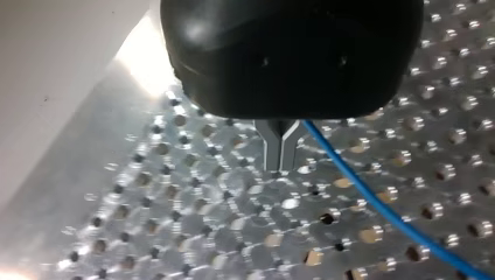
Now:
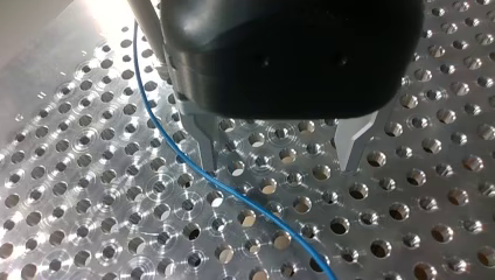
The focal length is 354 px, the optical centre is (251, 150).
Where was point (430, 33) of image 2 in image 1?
out of view
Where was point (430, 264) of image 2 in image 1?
out of view
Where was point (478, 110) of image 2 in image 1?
out of view
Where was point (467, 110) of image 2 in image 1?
out of view
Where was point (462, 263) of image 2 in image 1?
out of view
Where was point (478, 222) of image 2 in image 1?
out of view
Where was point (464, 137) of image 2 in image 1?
out of view
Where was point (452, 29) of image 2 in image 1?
out of view
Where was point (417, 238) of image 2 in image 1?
out of view
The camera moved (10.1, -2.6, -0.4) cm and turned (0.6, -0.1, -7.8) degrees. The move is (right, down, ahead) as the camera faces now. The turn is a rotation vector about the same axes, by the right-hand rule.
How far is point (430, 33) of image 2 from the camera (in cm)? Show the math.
In image 1: out of view, so can't triangulate
Depth by eye ≈ 21.1 cm
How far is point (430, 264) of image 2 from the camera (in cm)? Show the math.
In image 1: out of view, so can't triangulate
Depth by eye ≈ 15.5 cm
